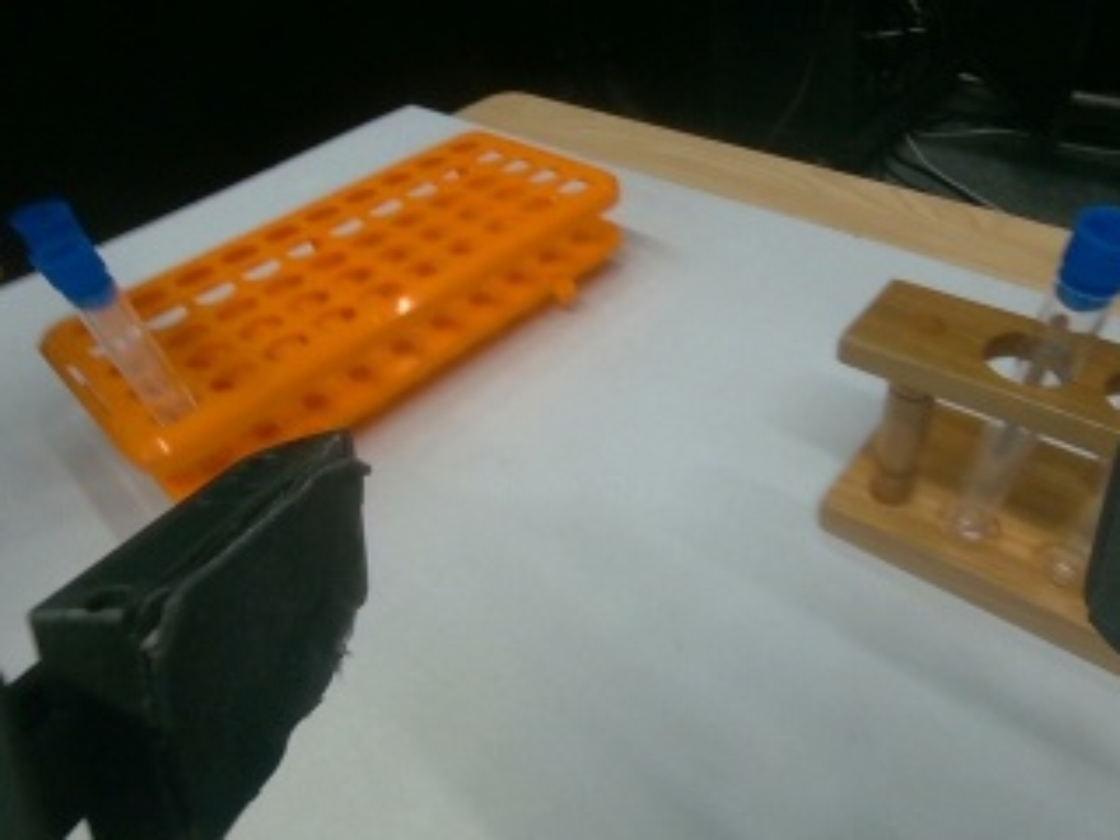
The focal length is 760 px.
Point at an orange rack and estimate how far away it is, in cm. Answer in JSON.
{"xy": [330, 306], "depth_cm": 31.6}
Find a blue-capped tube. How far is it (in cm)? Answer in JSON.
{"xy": [1114, 236], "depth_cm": 16.3}
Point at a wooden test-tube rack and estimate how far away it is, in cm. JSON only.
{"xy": [929, 341], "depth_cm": 20.4}
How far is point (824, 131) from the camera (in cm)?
159.8
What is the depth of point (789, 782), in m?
0.207
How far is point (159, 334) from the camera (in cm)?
31.5
